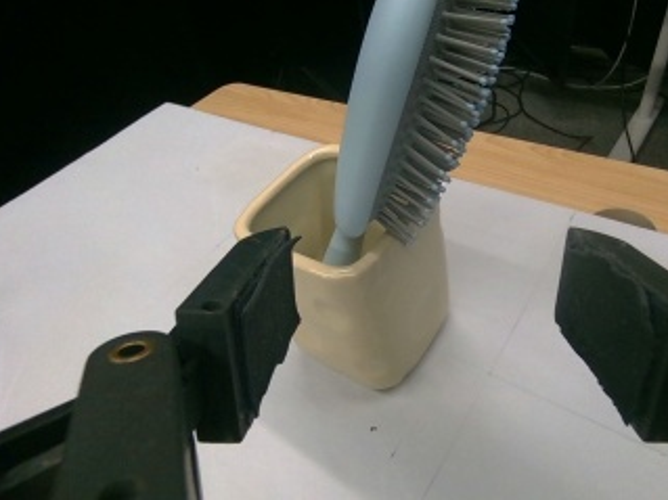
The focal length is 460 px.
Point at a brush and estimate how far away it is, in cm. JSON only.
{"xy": [432, 47], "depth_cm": 14.9}
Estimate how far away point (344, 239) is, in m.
0.199
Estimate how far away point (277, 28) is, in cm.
149.1
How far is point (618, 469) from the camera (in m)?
0.214
